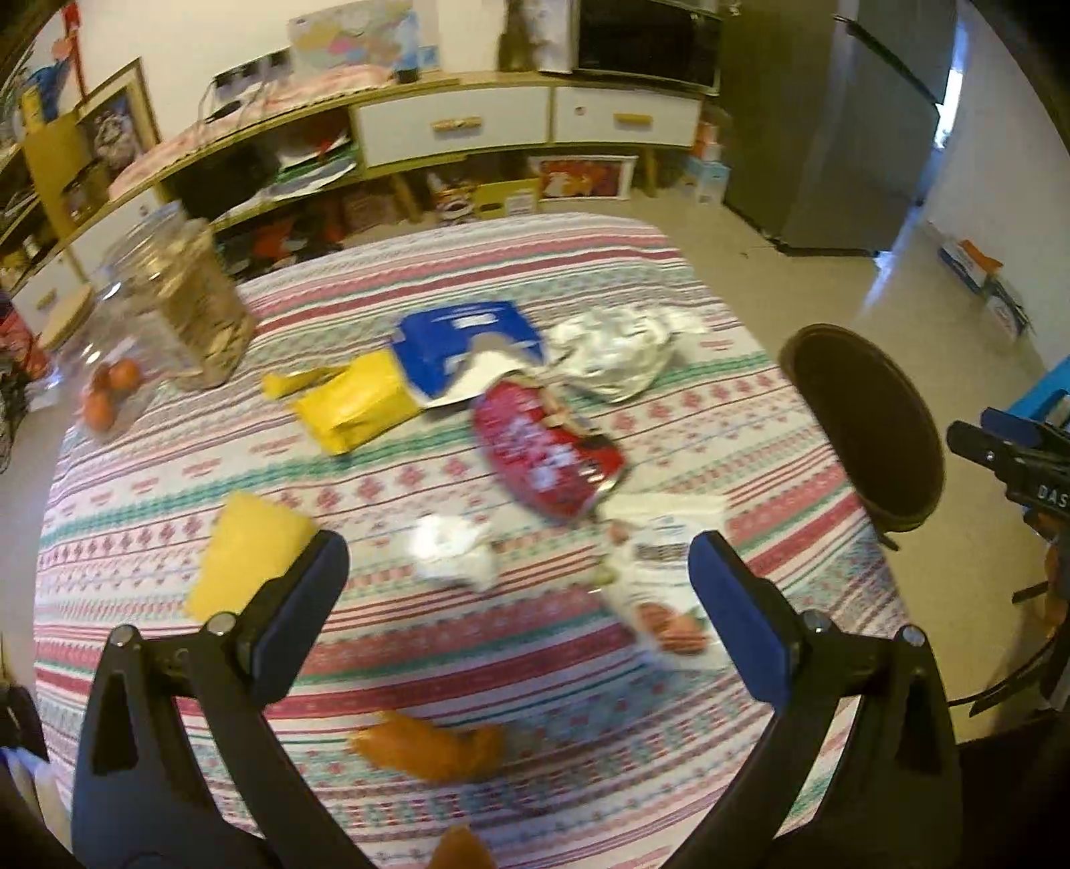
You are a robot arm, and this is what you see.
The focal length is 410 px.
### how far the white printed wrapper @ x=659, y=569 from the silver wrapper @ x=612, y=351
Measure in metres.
Estimated: 0.128 m.

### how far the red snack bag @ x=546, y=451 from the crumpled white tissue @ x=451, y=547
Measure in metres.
Estimated: 0.067 m.

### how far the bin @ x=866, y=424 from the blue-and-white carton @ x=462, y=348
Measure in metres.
Estimated: 0.528 m.

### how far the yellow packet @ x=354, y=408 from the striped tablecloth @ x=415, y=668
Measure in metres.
Estimated: 0.159 m.

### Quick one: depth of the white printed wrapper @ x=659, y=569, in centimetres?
The depth is 19.5 cm.

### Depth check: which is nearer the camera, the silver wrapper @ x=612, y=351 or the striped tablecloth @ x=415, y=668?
Should be the striped tablecloth.

